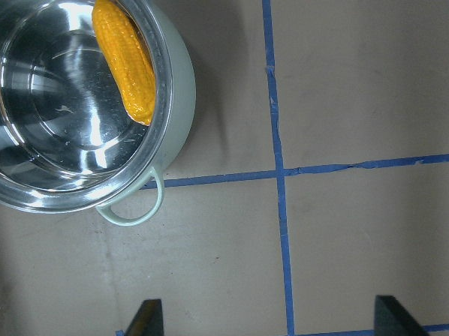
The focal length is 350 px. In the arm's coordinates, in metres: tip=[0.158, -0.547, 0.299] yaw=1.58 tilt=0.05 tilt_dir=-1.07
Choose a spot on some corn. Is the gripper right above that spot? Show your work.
Corn: pixel (121, 45)
Spot straight below the gripper: (259, 198)
Error right in the image ≈ -0.134 m
Error up in the image ≈ 0.171 m
Image right, in the arm's axes = (cos(yaw), sin(yaw)) = (cos(1.58), sin(1.58)) = (-0.009, 1.000)
Image up, in the arm's axes = (-sin(yaw), cos(yaw)) = (-1.000, -0.009)
Move = error right · image right + error up · image up = -0.134 · (-0.009, 1.000) + 0.171 · (-1.000, -0.009) = (-0.170, -0.136) m
Target = tip + move = (0.158, -0.547) + (-0.170, -0.136) = (-0.012, -0.683) m
Distance to move = √((-0.170)² + (-0.136)²) = 0.218 m
Lined up (within 0.02 m)? 0.218 ≥ 0.02, so no
